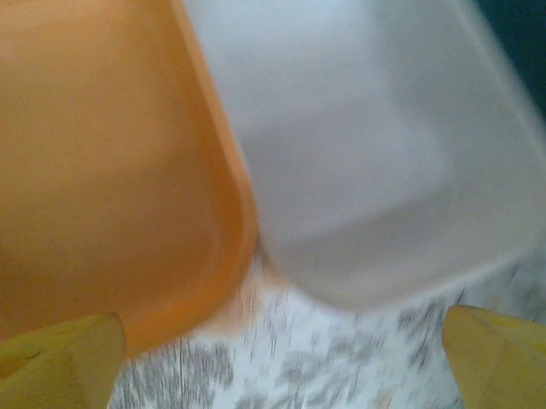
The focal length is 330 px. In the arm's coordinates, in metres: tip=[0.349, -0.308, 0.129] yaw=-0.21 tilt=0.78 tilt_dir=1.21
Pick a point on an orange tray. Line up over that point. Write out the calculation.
Orange tray: pixel (103, 170)
Where the gripper would land: (253, 320)
Gap right in the image ≈ -0.094 m
Gap up in the image ≈ 0.088 m
Image right, in the arm's axes = (cos(yaw), sin(yaw)) = (cos(-0.21), sin(-0.21)) = (0.978, -0.208)
Image up, in the arm's axes = (-sin(yaw), cos(yaw)) = (0.208, 0.978)
Move = gap right × image right + gap up × image up = -0.094 × (0.978, -0.208) + 0.088 × (0.208, 0.978) = (-0.074, 0.106) m
New position = tip + move = (0.349, -0.308) + (-0.074, 0.106) = (0.275, -0.202) m
Length of the move = √((-0.074)² + 0.106²) = 0.129 m
Lined up before the move (within 0.02 m)? 0.129 ≥ 0.02, so no
